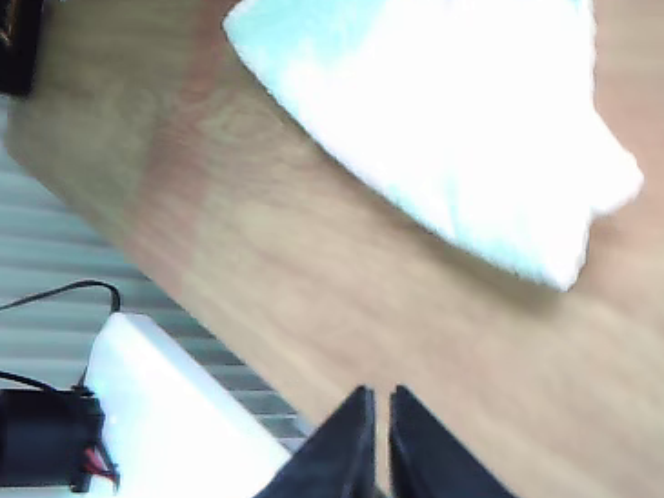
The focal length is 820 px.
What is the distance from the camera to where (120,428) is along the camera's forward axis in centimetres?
52.3

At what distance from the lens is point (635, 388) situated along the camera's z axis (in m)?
0.207

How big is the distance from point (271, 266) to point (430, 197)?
147 millimetres

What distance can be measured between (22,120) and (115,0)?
0.331 m

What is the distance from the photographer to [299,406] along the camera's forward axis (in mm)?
353

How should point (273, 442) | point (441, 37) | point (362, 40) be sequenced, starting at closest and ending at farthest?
point (441, 37)
point (362, 40)
point (273, 442)

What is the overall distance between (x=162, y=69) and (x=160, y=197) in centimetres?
9.1

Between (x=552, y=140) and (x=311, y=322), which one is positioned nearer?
(x=552, y=140)

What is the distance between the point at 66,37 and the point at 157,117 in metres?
0.321

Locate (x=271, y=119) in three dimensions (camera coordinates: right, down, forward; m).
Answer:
(-0.030, -0.064, 0.407)

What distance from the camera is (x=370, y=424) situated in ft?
0.376

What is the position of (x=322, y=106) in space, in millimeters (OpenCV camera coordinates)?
(-4, -60, 346)

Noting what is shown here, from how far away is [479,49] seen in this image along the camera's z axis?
0.272 m

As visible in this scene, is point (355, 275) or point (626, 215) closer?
point (626, 215)

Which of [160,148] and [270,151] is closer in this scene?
[270,151]

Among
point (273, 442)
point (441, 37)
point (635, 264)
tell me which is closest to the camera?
point (635, 264)

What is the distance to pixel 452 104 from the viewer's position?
27.3 cm

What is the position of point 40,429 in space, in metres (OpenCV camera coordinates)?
(-0.181, 0.113, 0.525)

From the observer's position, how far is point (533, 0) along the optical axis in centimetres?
25.4

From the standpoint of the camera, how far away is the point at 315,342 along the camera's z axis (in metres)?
0.348

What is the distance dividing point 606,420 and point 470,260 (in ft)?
0.238

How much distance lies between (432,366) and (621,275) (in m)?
0.084

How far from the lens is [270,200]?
1.308 feet
